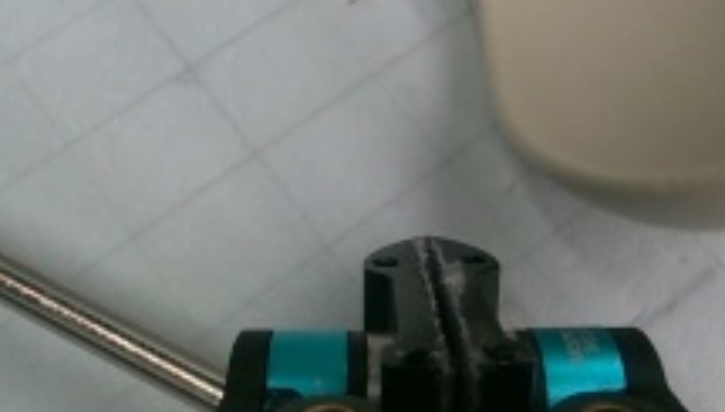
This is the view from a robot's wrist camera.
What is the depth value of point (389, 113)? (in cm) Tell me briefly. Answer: The depth is 12.4 centimetres.
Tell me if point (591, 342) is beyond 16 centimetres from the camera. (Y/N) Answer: N
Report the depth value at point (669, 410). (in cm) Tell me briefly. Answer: Approximately 7.7 centimetres.
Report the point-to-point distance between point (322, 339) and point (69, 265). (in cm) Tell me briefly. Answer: Estimated: 5.1 centimetres.
